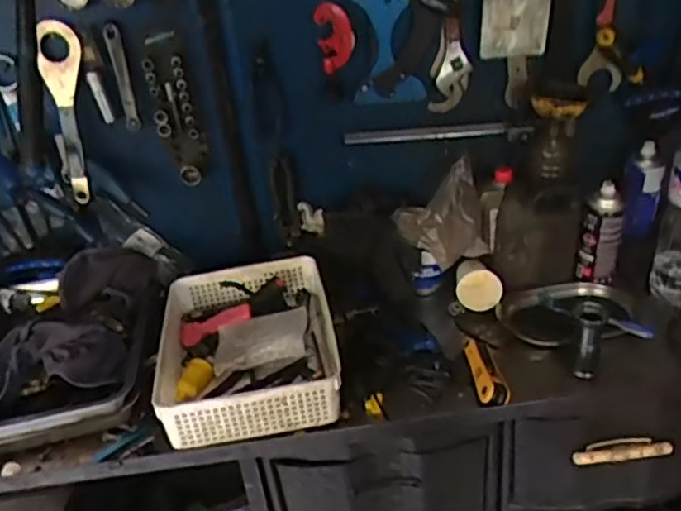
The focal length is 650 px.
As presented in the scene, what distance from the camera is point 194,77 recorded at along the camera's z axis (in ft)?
3.31

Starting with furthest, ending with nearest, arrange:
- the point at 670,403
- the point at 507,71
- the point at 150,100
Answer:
1. the point at 507,71
2. the point at 150,100
3. the point at 670,403

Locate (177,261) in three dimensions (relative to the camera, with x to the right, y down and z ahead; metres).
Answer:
(-0.294, 0.011, 1.177)

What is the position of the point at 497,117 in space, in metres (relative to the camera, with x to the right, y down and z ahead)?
(0.265, -0.234, 1.086)

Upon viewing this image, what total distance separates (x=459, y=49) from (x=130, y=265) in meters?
0.65

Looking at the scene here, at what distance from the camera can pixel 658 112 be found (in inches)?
42.62

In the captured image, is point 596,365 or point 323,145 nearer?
point 596,365

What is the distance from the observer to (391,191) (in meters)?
1.22

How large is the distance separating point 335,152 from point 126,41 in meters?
0.37

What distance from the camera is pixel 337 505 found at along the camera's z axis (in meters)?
0.95

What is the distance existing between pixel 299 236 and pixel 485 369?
0.43m

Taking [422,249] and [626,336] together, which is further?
[422,249]

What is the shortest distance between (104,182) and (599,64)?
0.81 metres

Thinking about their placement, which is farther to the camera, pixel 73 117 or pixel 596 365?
pixel 73 117

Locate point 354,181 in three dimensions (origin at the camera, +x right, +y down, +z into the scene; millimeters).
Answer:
(26, -131, 1144)

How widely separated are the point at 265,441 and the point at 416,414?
0.652 ft

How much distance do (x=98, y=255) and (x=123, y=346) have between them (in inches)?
7.45

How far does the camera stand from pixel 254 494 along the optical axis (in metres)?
0.93

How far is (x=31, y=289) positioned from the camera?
3.726 ft

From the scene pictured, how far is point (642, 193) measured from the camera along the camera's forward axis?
42.22 inches

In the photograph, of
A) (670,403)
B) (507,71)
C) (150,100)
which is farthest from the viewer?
(507,71)

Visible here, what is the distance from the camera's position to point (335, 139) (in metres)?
1.10

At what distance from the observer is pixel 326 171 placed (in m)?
1.13
